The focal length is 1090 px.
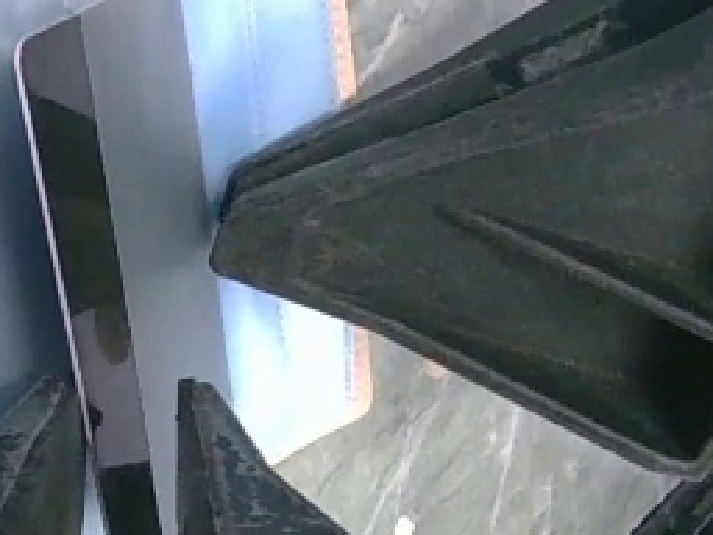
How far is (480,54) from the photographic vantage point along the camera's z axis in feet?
0.576

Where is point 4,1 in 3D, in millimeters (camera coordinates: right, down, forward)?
(-49, -37, 146)

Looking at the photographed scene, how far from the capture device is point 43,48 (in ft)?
0.467

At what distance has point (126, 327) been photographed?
15.8 cm

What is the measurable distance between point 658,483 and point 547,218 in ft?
0.887

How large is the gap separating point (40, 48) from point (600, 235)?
8.4cm

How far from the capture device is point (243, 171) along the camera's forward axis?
0.180 m

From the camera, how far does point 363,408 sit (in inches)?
9.47

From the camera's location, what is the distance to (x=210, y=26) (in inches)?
7.06

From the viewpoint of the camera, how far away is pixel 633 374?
176mm

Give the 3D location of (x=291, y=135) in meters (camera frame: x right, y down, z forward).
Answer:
(-0.011, -0.022, 0.182)

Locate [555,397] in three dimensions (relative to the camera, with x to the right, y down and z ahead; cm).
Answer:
(3.0, 2.0, 17.3)

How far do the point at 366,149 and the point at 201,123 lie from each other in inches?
1.21

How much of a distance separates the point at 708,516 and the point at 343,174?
31.3 centimetres

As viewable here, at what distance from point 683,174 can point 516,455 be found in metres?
0.161

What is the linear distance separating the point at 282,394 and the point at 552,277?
6.6 cm

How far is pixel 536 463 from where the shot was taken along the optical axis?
1.046ft

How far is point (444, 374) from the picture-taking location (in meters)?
0.267
